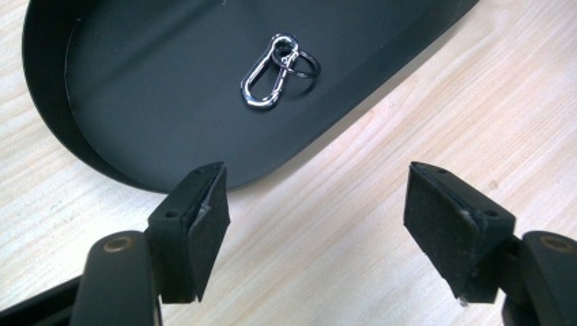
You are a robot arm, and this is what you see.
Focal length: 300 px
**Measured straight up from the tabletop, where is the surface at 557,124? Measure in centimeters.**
About 0 cm.

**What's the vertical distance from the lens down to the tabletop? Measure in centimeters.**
About 17 cm.

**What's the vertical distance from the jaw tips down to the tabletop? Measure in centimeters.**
About 6 cm.

